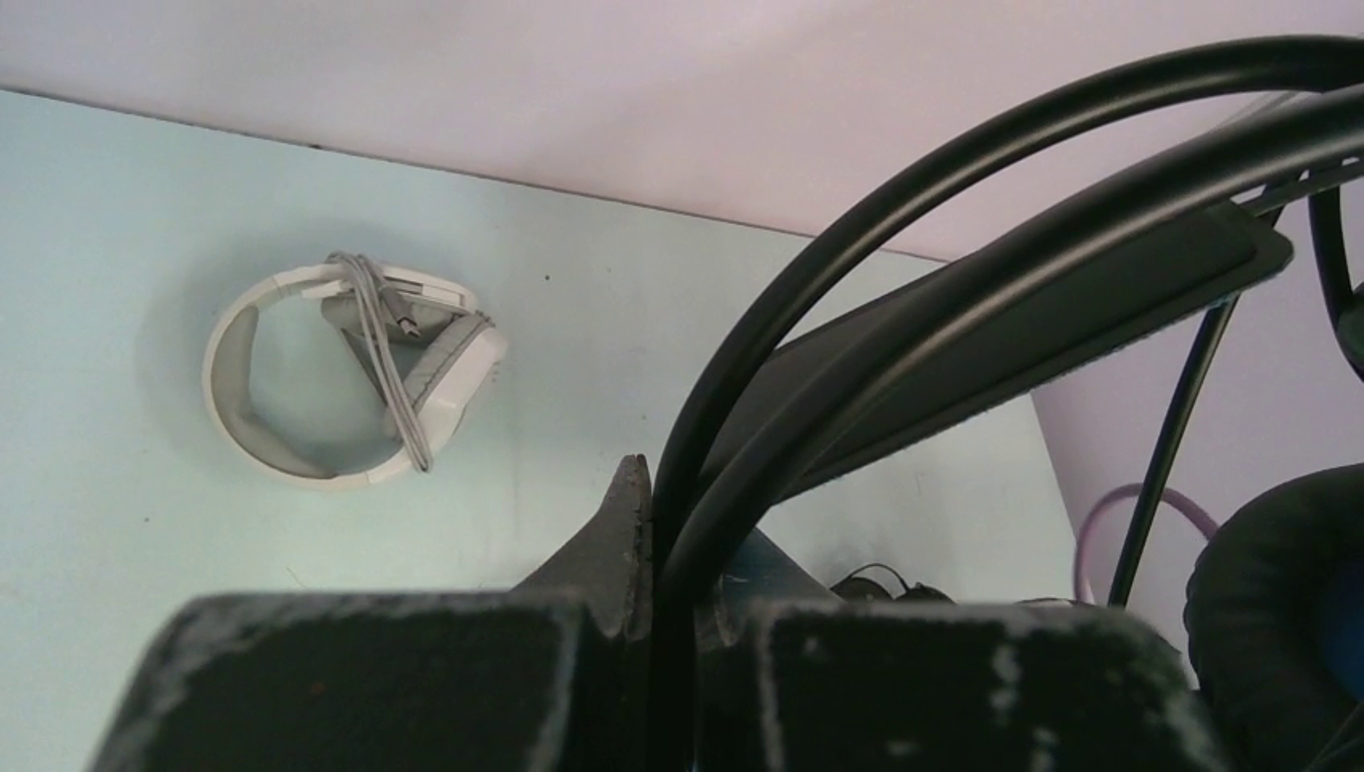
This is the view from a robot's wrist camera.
Query: Quick one: depth of the white headphones? Measure in centimeters.
Result: 51.9
Query: What would you say the width of the white headphones is? Measure in centimeters.
Result: 17.9
